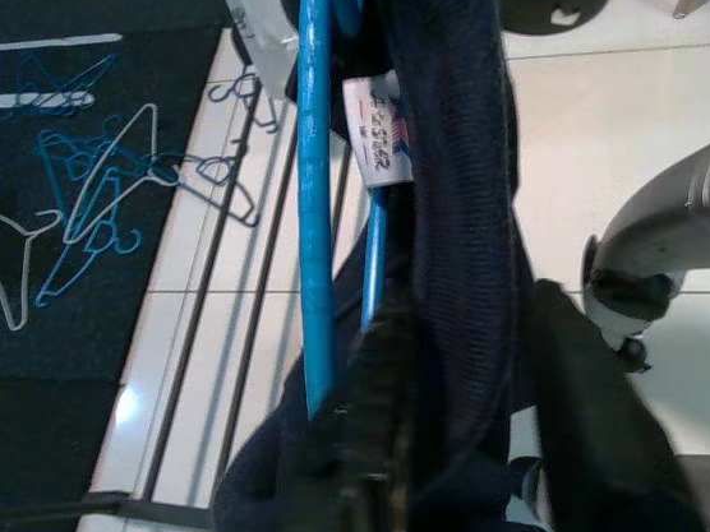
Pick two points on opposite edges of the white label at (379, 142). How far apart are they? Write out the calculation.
Actual span ≈ 2.6 cm
Endpoints: (369, 78), (386, 184)
Span in pixels = √((386 − 369)² + (184 − 78)²) = 107 px
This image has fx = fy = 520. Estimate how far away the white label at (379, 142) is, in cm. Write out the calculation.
Distance = focal length × actual span ÷ span in pixels = 520 × 2.6 ÷ 107 = 12.6 cm
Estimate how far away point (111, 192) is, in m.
1.055
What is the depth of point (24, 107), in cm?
117.6
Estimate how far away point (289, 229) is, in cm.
98.6
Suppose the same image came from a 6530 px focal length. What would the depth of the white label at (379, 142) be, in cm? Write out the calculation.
Distance = focal length × actual span ÷ span in pixels = 6530 × 2.6 ÷ 107 = 158.7 cm
